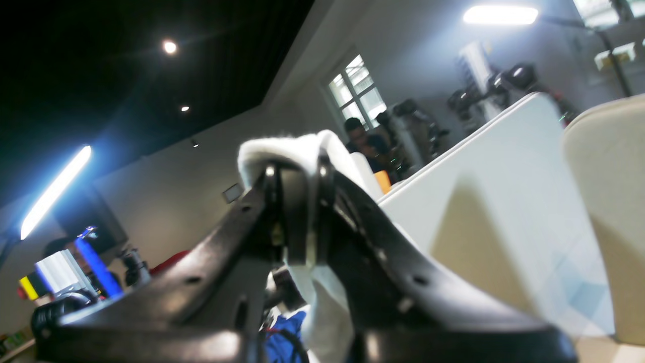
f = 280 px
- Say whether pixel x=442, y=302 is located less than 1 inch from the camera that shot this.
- No
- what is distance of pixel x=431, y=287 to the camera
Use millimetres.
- 57 millimetres
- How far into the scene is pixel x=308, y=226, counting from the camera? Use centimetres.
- 9.8 centimetres
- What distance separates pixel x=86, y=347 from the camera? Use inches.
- 1.5 inches
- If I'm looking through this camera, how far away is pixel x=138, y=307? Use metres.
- 0.051 metres
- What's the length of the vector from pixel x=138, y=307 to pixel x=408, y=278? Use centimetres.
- 5.3 centimetres
